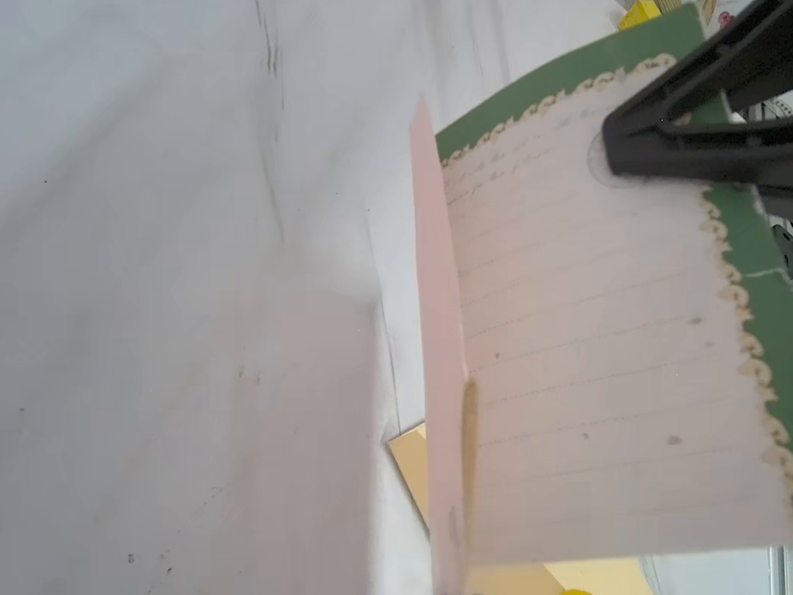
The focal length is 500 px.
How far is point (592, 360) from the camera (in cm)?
11.8
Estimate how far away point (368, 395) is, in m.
0.256
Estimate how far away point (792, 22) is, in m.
0.112
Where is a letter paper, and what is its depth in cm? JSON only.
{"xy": [593, 372], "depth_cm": 11.8}
